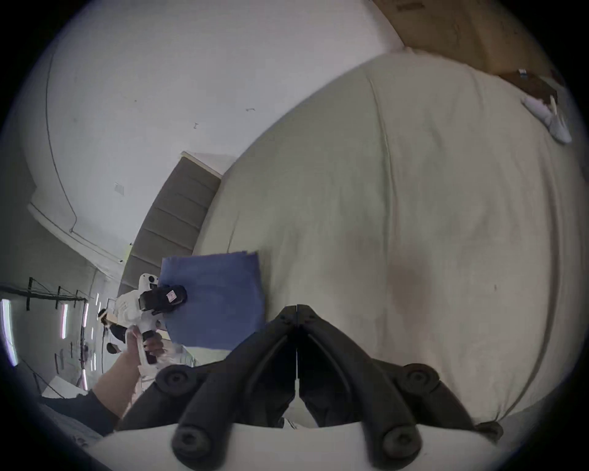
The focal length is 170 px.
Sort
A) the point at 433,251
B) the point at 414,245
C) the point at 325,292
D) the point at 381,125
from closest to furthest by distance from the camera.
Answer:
1. the point at 433,251
2. the point at 414,245
3. the point at 325,292
4. the point at 381,125

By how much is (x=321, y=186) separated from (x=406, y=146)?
18.5 centimetres

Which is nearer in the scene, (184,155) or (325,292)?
(325,292)

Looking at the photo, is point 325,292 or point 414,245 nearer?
point 414,245

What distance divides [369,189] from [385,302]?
176 mm

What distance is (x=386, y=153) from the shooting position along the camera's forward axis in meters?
0.264

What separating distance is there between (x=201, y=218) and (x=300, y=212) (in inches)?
36.37

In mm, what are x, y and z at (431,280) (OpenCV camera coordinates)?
(154, 50, 152)

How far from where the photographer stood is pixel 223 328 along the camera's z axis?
0.289 m

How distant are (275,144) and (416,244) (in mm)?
684

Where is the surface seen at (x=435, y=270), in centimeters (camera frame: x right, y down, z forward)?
(16.0, 3.9, 15.2)

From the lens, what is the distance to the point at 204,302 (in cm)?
30.4

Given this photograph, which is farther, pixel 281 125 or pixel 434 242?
pixel 281 125

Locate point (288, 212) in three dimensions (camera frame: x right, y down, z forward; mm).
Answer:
(-14, -54, 392)

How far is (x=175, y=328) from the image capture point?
0.278 metres

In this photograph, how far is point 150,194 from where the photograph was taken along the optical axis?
146.1 centimetres

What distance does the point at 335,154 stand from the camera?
36.1 centimetres

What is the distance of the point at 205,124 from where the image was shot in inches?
35.22

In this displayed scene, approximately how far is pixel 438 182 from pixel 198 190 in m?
1.271

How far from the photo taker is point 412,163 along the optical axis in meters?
0.221

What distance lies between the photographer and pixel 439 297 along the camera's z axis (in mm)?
138

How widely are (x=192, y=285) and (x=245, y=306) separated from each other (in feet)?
0.397

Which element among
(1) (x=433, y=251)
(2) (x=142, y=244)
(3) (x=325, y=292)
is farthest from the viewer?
(2) (x=142, y=244)
